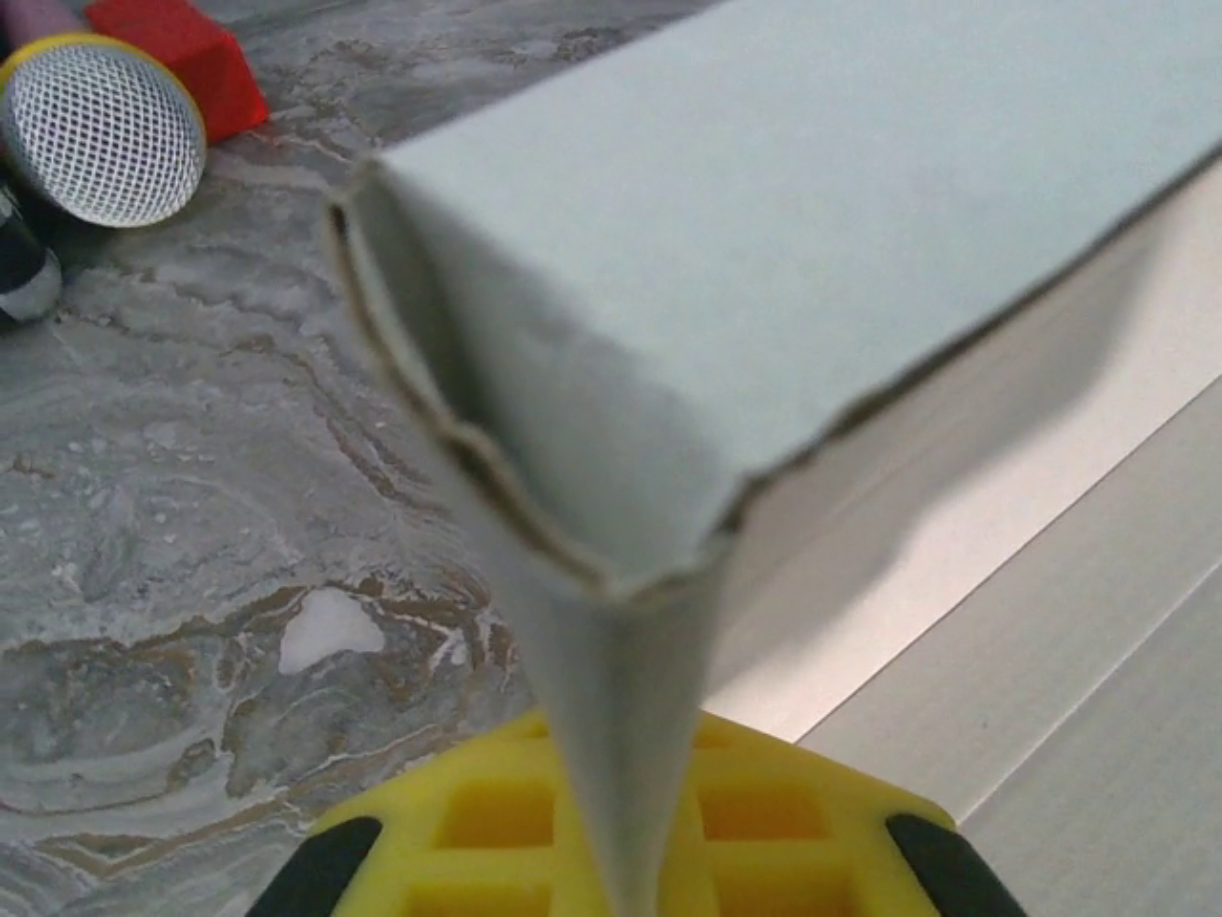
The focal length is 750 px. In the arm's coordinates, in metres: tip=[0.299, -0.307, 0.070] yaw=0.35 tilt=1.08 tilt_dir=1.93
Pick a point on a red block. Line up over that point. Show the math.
Red block: pixel (167, 29)
Spot straight below the gripper: (631, 824)
Gap right in the image: about -0.155 m
Gap up in the image: about 0.233 m
Image right, in the arm's axes = (cos(yaw), sin(yaw)) = (cos(0.35), sin(0.35)) = (0.939, 0.343)
Image up, in the arm's axes = (-sin(yaw), cos(yaw)) = (-0.343, 0.939)
Move = gap right * image right + gap up * image up = -0.155 * (0.939, 0.343) + 0.233 * (-0.343, 0.939) = (-0.225, 0.166) m
Target = tip + move = (0.299, -0.307) + (-0.225, 0.166) = (0.074, -0.141) m
Distance to move = sqrt((-0.225)^2 + 0.166^2) = 0.280 m
Lined up to begin with (within 0.02 m)? 0.280 >= 0.02, so no
